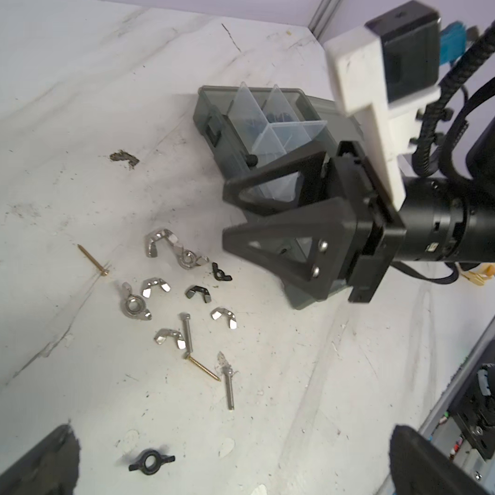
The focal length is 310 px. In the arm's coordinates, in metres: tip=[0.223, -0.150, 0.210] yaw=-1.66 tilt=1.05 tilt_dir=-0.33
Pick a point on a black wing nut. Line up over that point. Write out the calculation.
Black wing nut: at (151, 461)
Spot straight below the gripper: (140, 460)
Error right in the image ≈ 0.009 m
Error up in the image ≈ -0.001 m
Image right, in the arm's axes = (cos(yaw), sin(yaw)) = (cos(-1.66), sin(-1.66)) = (-0.089, -0.996)
Image up, in the arm's axes = (-sin(yaw), cos(yaw)) = (0.996, -0.089)
Move = error right × image right + error up × image up = 0.009 × (-0.089, -0.996) + (-0.001) × (0.996, -0.089) = (-0.002, -0.009) m
New position = tip + move = (0.223, -0.150) + (-0.002, -0.009) = (0.221, -0.159) m
Length of the move = √((-0.002)² + (-0.009)²) = 0.009 m
Lined up already (within 0.02 m)? 0.009 < 0.02, so yes
